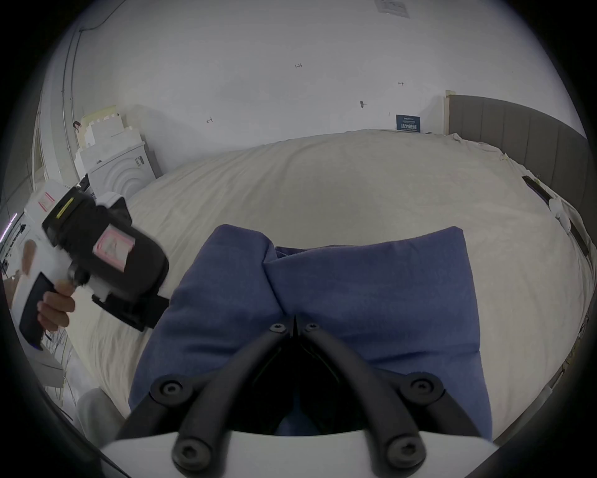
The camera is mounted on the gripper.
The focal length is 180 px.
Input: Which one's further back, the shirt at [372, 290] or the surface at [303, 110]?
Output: The surface at [303, 110].
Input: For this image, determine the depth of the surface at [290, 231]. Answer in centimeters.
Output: 20.8 centimeters.
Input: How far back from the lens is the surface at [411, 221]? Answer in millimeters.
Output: 187 millimeters.
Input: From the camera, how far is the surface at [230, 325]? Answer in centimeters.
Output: 9.4 centimeters.
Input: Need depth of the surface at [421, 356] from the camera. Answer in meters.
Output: 0.081 meters.
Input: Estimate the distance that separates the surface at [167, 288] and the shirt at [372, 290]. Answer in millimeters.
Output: 212 millimeters.
